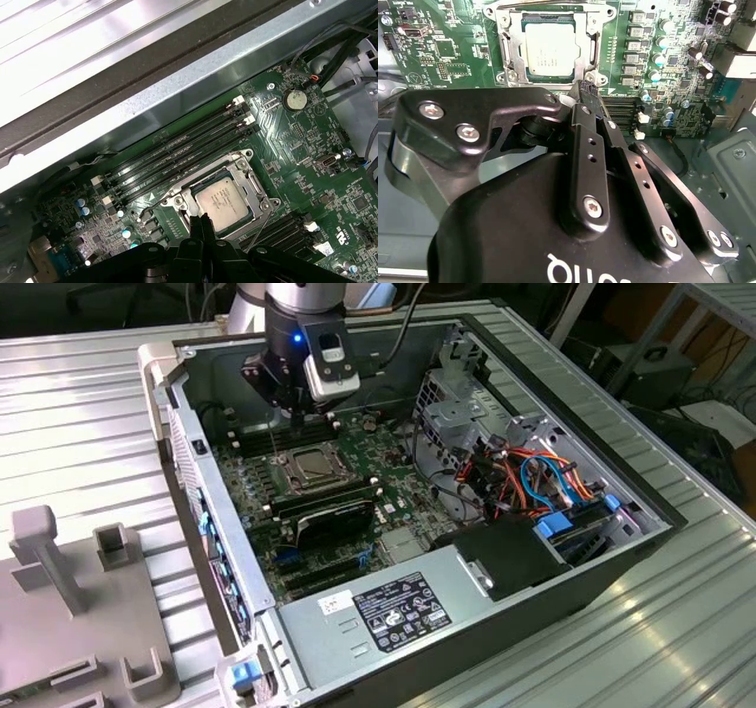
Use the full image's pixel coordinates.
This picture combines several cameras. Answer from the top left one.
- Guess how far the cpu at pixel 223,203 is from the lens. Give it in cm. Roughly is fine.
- 22 cm
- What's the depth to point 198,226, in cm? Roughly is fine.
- 14 cm
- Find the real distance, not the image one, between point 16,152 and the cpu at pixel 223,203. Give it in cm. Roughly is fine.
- 18 cm
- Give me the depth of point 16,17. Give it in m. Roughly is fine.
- 0.25 m
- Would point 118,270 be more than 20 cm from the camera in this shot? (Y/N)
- N
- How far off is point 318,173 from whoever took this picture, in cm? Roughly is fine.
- 23 cm
